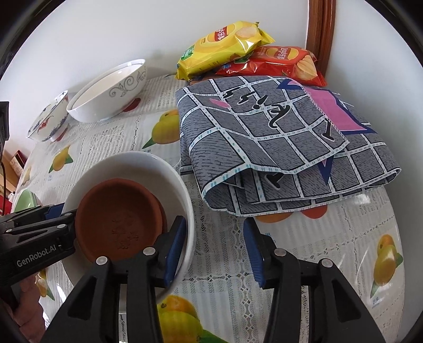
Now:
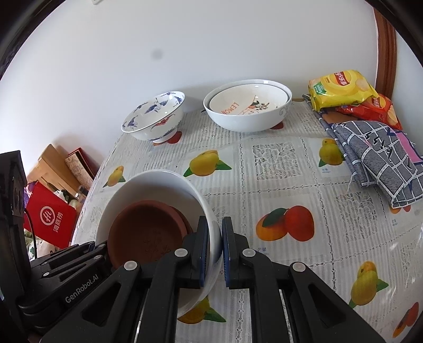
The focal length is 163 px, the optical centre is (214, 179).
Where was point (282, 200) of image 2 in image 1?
hidden
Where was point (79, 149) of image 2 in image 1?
[18, 151]
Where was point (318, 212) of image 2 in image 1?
hidden
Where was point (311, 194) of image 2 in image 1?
hidden
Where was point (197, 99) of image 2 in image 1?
hidden
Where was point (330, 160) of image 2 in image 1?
[162, 138]
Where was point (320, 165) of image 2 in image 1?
[145, 146]
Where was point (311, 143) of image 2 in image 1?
[149, 119]
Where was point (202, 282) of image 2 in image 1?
on the gripper
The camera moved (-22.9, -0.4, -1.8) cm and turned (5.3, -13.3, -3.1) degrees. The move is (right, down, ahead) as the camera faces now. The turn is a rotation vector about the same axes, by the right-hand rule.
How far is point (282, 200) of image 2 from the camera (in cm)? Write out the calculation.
Match in image 1: hidden, so can't triangulate
Depth by eye ~ 22.7 cm
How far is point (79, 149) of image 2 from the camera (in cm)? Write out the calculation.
Match in image 1: (18, 151)
Lens distortion: too large to triangulate
Depth by eye ~ 57.2 cm
